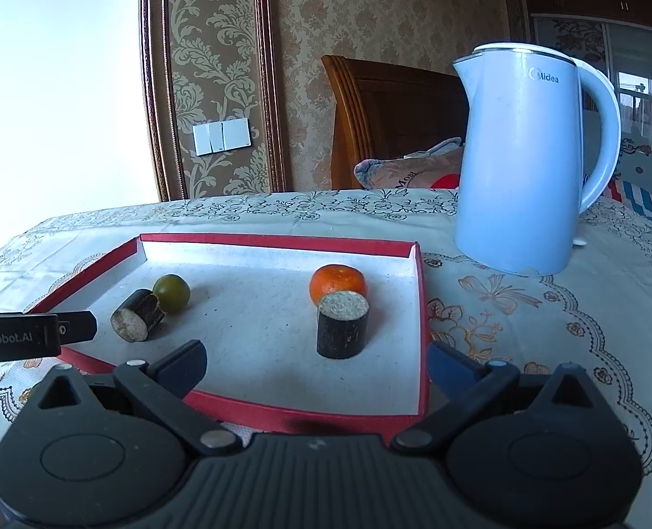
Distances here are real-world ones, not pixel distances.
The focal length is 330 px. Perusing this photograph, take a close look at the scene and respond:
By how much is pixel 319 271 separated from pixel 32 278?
16.39 inches

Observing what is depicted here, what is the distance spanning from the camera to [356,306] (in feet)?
0.685

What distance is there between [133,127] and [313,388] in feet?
2.863

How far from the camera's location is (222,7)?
731 millimetres

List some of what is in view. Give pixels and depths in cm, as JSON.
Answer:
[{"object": "blue kettle", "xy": [524, 166], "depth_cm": 26.5}, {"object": "orange", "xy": [338, 285], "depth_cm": 24.0}]

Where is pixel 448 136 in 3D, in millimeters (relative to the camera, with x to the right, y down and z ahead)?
(598, -621, 1471)

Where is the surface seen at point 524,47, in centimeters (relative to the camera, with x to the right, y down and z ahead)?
(18.5, -19.8, 21.8)

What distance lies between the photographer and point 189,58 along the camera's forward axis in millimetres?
742

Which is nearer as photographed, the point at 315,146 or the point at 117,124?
the point at 117,124

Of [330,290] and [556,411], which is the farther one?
[330,290]

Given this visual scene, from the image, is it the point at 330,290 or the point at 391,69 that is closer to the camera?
the point at 330,290

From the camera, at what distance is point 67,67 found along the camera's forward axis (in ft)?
1.878

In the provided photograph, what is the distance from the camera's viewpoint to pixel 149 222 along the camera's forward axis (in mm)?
495

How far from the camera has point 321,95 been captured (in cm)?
110.6

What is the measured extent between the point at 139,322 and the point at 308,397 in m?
0.139

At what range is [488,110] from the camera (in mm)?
273

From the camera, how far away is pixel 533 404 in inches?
2.38

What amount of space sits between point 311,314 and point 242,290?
0.075 meters
